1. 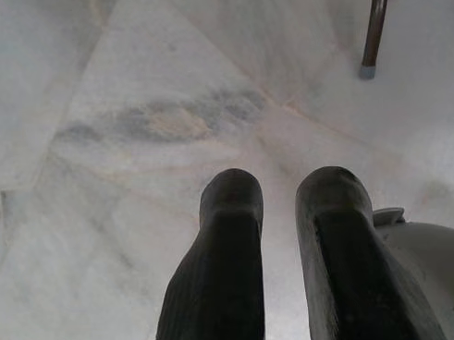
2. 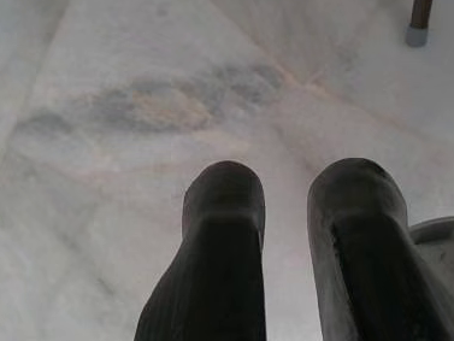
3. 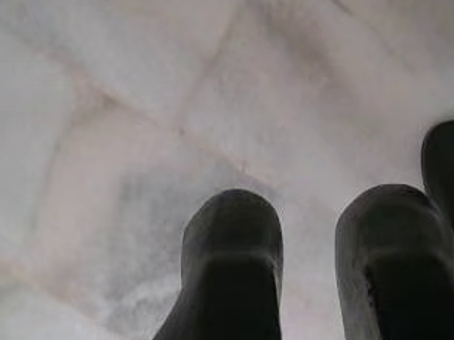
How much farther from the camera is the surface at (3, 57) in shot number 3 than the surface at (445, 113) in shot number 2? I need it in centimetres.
10.3
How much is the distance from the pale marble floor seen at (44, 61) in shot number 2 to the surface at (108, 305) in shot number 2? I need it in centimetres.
34.2
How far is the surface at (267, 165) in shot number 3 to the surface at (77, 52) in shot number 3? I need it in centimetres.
23.5
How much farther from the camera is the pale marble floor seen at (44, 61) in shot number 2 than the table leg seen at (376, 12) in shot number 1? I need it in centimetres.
17.4
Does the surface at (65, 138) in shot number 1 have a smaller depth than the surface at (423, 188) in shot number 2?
no
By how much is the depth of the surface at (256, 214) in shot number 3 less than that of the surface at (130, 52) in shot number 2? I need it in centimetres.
54.0
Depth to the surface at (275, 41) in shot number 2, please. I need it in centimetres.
60.7
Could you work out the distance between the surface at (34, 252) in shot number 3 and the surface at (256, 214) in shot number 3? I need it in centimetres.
63.6
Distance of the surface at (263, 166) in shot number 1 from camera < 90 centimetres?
yes
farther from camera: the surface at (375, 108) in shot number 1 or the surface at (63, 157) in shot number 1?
surface at (63, 157) in shot number 1
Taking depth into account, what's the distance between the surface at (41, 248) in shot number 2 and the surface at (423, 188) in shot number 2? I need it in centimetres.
51.0
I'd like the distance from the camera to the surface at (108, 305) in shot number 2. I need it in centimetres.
66.7
